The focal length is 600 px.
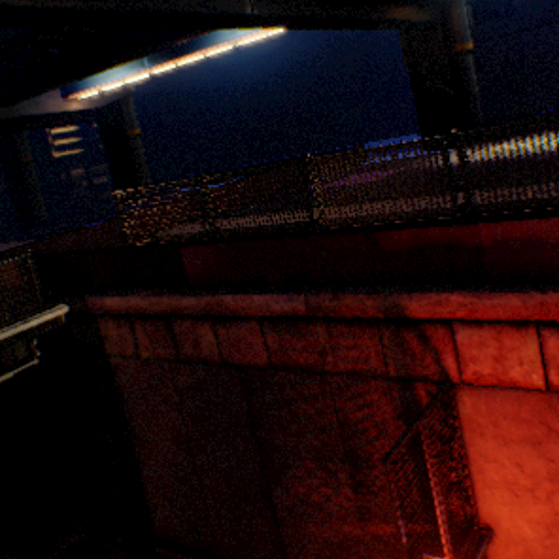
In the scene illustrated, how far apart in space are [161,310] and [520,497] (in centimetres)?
715

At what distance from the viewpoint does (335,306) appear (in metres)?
9.64

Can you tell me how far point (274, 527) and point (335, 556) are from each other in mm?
1399

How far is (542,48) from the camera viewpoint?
116 ft

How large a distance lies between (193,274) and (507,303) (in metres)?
6.20

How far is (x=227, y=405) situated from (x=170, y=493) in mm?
3474

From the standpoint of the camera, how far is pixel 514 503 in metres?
9.11

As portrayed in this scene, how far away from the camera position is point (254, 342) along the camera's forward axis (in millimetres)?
11257

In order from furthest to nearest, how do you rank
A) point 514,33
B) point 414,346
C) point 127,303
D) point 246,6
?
point 514,33 > point 246,6 > point 127,303 > point 414,346

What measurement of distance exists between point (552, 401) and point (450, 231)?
2640 mm

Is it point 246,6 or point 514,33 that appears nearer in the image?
point 246,6

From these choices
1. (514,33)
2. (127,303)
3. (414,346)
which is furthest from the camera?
(514,33)

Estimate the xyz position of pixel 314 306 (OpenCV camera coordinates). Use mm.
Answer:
(592, 396, 9897)

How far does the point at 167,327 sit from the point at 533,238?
24.9 ft

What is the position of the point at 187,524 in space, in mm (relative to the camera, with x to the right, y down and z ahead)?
(-1987, 5353, 14472)

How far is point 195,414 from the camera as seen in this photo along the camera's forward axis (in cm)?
1304

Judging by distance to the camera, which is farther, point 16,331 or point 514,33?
point 514,33

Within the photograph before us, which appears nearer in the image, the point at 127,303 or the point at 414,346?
the point at 414,346

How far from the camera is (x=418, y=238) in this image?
8765mm

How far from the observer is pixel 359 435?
1050 centimetres

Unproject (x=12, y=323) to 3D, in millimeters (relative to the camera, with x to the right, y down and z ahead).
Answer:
(-5641, 854, 13460)

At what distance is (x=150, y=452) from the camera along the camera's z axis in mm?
14508

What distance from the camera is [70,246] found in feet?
64.5
